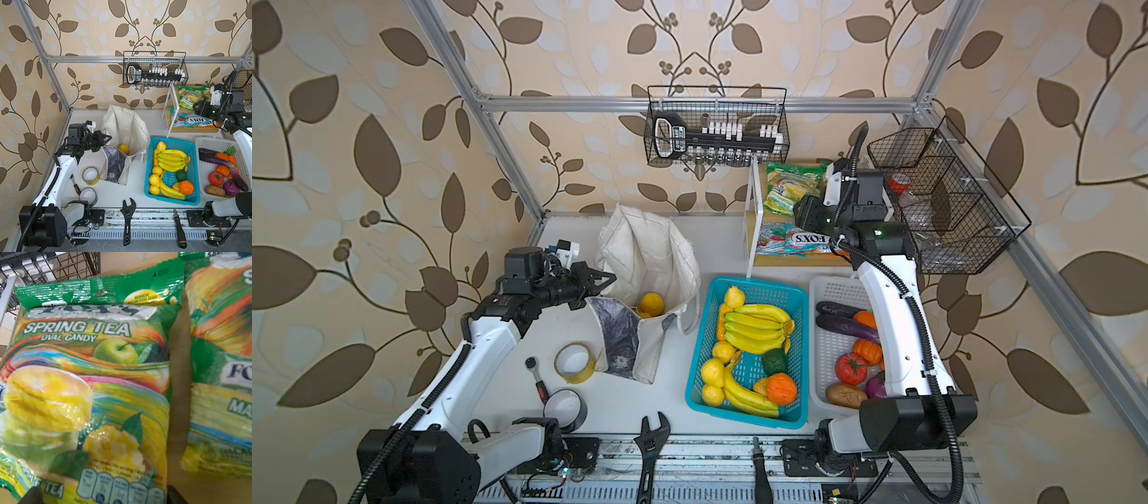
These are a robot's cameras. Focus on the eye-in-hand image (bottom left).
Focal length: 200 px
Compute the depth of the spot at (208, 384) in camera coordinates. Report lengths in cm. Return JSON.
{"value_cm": 10.1}

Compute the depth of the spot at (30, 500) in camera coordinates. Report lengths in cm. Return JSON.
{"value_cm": 7.5}

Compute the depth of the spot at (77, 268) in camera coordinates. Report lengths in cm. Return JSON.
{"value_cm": 21.3}

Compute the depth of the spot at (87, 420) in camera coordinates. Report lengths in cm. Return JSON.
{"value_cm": 9.4}

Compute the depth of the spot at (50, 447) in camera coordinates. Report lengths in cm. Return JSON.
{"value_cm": 9.0}

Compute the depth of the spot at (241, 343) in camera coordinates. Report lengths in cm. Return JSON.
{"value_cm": 10.2}

